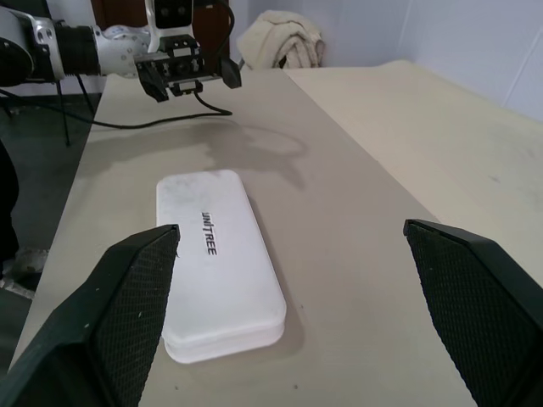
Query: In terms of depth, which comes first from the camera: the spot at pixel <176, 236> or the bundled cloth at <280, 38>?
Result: spot at pixel <176, 236>
